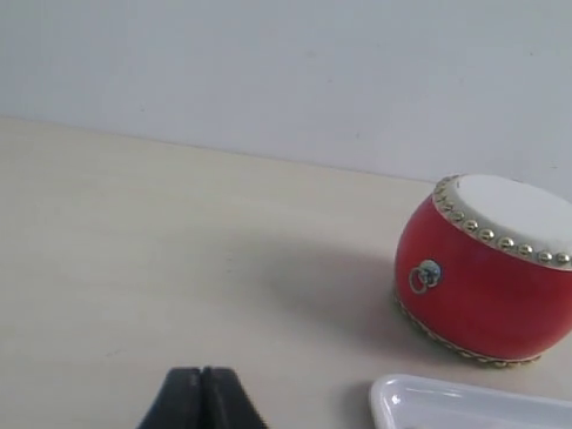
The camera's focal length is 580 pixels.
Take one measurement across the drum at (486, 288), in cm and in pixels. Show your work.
Physical span ≈ 14.9 cm
Opposite edges: (486, 175), (486, 362)
Span in pixels = 362 − 175 = 187 px
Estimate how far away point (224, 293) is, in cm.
46.2
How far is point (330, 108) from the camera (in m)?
0.69
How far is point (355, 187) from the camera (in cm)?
68.8
